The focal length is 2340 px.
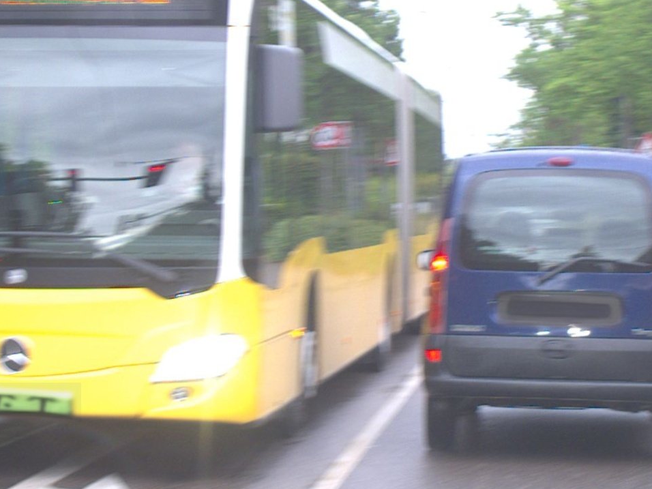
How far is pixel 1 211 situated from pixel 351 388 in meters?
4.03

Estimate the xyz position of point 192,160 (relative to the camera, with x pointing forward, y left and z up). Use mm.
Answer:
(13325, 762, 476)

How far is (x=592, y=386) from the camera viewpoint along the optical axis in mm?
13034

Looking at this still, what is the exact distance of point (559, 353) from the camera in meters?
13.1

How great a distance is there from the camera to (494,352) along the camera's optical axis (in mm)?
13105

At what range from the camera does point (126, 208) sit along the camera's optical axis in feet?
41.2

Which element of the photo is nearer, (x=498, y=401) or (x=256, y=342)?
(x=256, y=342)

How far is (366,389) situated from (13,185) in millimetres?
4678

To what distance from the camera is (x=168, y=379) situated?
12.4 metres

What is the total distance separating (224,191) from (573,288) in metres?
2.05

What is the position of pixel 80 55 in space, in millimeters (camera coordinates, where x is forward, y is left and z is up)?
(12764, 1344, 1031)

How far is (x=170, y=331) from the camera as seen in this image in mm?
12286

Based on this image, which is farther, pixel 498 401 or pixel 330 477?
pixel 498 401

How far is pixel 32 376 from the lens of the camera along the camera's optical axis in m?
12.3

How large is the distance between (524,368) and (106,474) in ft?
7.94

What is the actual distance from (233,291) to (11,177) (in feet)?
8.19

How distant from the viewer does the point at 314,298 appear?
46.4 feet

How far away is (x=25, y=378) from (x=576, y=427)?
3.12 m

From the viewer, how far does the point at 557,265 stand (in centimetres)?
1310

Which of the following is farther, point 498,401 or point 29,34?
point 498,401

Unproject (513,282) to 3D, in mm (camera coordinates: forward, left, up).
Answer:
(13111, -1046, -206)
